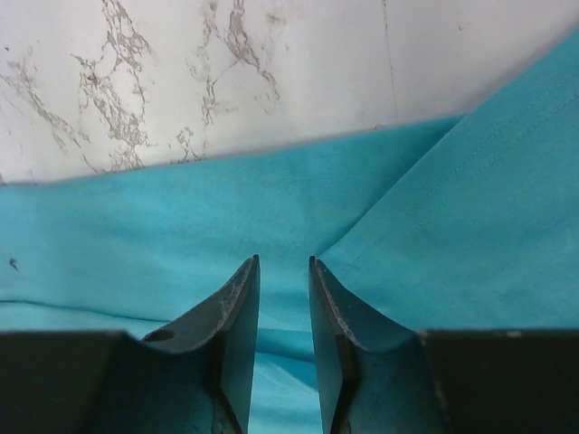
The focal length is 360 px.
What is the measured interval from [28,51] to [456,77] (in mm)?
277

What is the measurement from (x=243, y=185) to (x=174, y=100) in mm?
66

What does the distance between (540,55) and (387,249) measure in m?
0.094

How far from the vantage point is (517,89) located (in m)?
0.129

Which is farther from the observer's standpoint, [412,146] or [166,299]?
[166,299]

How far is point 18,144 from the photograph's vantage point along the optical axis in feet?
0.909

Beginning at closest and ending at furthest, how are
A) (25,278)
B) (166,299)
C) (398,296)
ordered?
(398,296) < (166,299) < (25,278)

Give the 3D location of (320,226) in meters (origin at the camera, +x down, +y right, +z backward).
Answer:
(0.004, 0.016, -0.177)

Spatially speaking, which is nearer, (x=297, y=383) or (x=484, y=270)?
(x=484, y=270)

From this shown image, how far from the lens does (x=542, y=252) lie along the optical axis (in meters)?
0.135

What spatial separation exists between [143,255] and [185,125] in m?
0.096

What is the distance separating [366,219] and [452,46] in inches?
3.11

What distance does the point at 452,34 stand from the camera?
0.138 m

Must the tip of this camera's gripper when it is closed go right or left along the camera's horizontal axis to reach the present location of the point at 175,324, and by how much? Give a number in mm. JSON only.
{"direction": "left", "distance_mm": 25}

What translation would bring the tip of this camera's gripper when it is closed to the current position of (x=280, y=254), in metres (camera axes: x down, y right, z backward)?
(-0.001, -0.002, -0.042)

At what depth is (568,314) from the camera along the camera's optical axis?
135 millimetres

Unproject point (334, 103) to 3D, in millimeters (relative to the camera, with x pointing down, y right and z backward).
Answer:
(-53, 22, -165)

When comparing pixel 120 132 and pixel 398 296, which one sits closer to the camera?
pixel 398 296

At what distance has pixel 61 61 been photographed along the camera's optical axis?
233mm

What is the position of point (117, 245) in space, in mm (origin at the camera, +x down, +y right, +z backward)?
(20, -122, -252)

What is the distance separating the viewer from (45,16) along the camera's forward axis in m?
0.229

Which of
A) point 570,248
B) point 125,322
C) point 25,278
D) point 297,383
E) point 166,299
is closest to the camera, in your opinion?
point 570,248

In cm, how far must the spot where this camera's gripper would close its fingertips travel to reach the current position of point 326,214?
4.0

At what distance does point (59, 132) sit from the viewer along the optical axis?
0.828 ft

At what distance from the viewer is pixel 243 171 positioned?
0.619 feet

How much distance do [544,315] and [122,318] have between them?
0.268 m

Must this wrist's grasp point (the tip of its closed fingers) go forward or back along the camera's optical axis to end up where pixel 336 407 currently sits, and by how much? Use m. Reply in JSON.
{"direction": "back", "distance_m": 0.083}
